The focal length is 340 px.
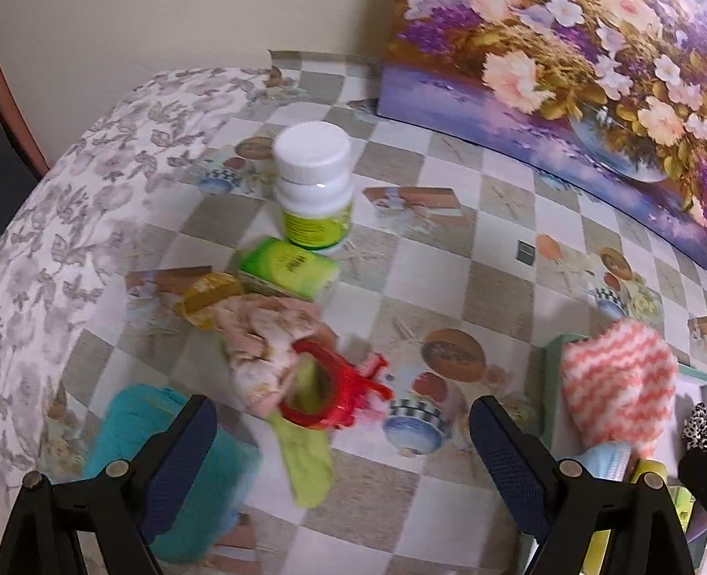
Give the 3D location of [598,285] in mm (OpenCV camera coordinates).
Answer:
(255, -7, 280)

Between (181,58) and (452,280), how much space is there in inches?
24.63

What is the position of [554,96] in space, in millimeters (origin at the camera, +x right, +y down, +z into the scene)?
(231, -222, 288)

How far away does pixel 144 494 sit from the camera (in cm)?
5.7

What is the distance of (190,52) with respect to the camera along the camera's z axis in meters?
0.455

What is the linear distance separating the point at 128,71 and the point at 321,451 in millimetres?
819

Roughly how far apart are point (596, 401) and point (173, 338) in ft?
1.109

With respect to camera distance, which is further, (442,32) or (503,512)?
(442,32)

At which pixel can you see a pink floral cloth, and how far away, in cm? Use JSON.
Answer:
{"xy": [265, 341], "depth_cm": 19.7}

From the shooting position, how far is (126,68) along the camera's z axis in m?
0.498

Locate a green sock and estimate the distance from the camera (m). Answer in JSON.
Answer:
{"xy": [307, 456], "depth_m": 0.201}

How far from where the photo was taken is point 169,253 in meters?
0.277

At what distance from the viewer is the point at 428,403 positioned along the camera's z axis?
225 millimetres

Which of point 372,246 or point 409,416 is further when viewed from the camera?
point 372,246

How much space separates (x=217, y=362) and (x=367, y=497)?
14.6 centimetres

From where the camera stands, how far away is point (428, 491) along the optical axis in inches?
7.69

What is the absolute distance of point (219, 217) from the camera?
29.7cm

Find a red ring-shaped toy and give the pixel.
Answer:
(336,390)

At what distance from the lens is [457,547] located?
0.572 feet

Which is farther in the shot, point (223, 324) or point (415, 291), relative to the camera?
point (415, 291)

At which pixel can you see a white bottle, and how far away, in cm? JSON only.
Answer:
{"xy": [312, 183], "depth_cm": 20.5}

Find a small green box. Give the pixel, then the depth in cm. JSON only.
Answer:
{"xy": [287, 270], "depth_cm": 23.6}
